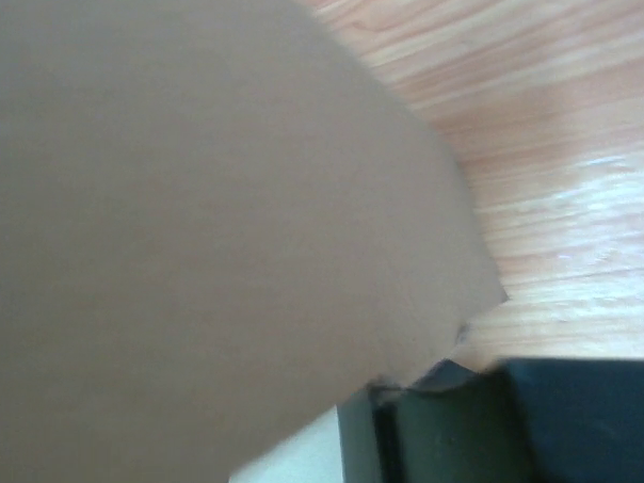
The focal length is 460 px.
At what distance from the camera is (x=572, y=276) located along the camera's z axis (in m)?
0.16

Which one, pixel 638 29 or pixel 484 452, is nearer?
pixel 484 452

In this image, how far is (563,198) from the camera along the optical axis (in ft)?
0.52

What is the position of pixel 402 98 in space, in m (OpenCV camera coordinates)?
(0.030, -0.054, 0.175)

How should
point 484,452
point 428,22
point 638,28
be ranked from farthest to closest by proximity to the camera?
point 428,22, point 638,28, point 484,452

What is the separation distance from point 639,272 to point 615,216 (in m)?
0.02

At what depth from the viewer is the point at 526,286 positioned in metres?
0.17

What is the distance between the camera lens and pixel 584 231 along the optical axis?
0.16 meters

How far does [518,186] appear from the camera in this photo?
16.3 centimetres

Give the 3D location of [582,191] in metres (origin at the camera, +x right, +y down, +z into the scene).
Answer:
(0.085, -0.016, 0.156)

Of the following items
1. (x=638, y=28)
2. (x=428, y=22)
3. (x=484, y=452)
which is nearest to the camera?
(x=484, y=452)

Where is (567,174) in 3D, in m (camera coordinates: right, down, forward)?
(0.081, -0.022, 0.157)

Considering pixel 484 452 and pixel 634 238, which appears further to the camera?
pixel 634 238

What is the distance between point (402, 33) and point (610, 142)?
0.262 feet

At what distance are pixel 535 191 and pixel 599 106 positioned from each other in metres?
0.03

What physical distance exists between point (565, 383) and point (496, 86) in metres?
0.15

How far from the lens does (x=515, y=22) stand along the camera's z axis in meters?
0.16

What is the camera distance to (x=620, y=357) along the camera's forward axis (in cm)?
15.7

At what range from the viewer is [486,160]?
0.546 ft

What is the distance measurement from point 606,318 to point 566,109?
0.230ft

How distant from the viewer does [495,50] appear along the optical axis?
162mm
